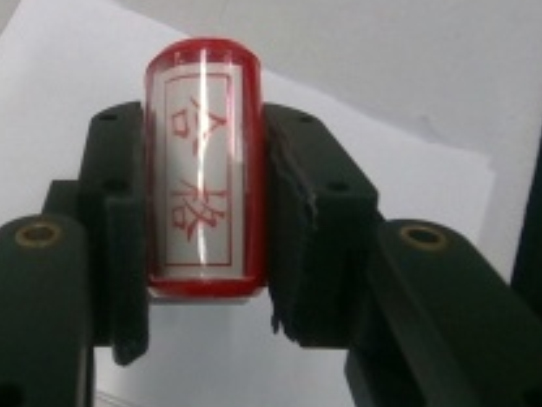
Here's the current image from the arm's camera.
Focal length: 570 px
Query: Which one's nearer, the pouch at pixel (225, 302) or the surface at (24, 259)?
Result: not found
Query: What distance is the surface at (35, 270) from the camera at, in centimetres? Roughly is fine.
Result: 7 cm
